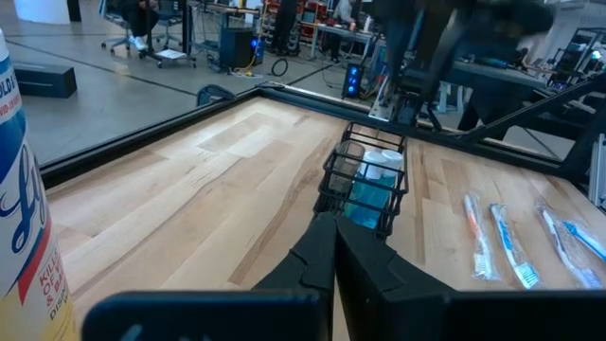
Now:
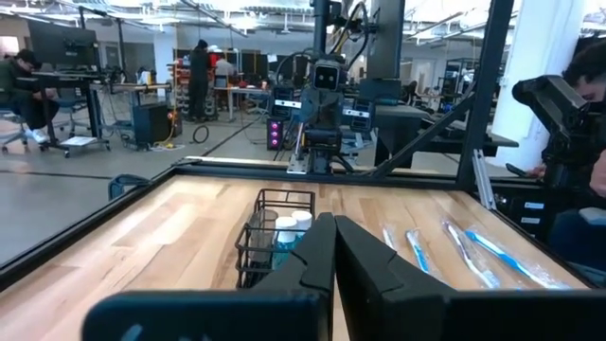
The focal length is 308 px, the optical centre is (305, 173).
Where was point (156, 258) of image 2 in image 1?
[234, 167]
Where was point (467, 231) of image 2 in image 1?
[566, 222]
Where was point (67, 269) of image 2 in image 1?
[158, 158]
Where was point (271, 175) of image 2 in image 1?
[351, 116]
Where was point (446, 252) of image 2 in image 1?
[535, 237]
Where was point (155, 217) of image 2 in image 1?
[236, 130]
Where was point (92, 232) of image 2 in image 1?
[180, 131]
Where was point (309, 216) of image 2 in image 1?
[399, 156]
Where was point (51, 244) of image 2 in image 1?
[147, 133]
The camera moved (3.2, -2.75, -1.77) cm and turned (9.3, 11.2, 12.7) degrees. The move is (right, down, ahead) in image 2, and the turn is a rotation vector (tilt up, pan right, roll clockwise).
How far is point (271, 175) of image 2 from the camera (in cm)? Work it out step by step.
In image 1: (351, 116)
Lens distortion: small
Without the rotation = (351, 116) rotated by (-9.3, -11.2, -12.7) degrees = (283, 165)
Disparity in x = 283 − 271 = 12 px
Pixels from centre = 283 − 305 = -22 px
Depth = (focal length × move right − pixels from centre × move ahead) / disparity = (308 × 3.2 − (-22) × (-1.77)) / 12 = (985.6 − 38.94) / 12 = 946.66 / 12 = 78.9 cm
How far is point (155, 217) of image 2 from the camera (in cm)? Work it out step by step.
In image 1: (236, 130)
Lens distortion: small
Without the rotation = (236, 130) rotated by (-9.3, -11.2, -12.7) degrees = (167, 203)
Disparity in y = 203 − 217 = -14 px
Pixels from centre = 203 − 173 = 30 px
Depth = (focal length × move down − pixels from centre × move ahead) / disparity = (308 × (-2.75) − 30 × (-1.77)) / (-14) = (-847 − (-53.1)) / (-14) = -793.9 / (-14) = 56.7 cm
